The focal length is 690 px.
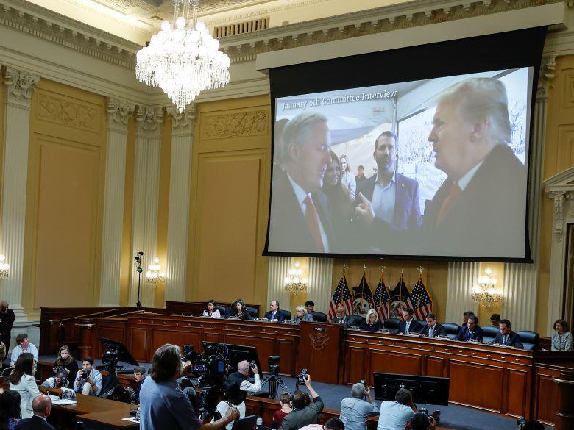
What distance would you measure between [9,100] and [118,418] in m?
10.9

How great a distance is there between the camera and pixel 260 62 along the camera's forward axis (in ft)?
53.4

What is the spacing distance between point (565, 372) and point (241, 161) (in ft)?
33.0

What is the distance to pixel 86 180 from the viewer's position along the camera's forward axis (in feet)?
55.5

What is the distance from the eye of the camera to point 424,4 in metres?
14.0

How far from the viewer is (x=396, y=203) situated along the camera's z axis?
14.0 meters

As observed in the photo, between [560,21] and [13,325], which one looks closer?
[560,21]

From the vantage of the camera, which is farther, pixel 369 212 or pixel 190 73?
pixel 369 212

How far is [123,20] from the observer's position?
1768cm

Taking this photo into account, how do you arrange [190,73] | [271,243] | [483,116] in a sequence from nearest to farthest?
[190,73] → [483,116] → [271,243]

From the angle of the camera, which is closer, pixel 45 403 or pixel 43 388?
pixel 45 403

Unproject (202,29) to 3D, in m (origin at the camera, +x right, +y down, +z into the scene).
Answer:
(-1.31, -2.88, 10.76)

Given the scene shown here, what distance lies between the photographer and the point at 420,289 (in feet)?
45.1

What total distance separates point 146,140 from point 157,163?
673mm

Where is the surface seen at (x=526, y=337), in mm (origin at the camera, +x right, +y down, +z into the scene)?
(3936, 2007, 11274)

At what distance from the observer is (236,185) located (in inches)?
665

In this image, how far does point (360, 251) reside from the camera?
47.4 ft

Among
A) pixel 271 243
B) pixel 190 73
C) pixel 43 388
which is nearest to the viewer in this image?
pixel 43 388

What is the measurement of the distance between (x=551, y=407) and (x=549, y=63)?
6.66 m

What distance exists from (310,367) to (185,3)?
6318 mm

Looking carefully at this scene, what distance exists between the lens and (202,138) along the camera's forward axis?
17.7m

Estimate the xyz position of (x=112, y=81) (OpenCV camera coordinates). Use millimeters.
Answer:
(-4351, -3350, 17350)

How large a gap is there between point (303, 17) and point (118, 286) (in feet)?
26.3
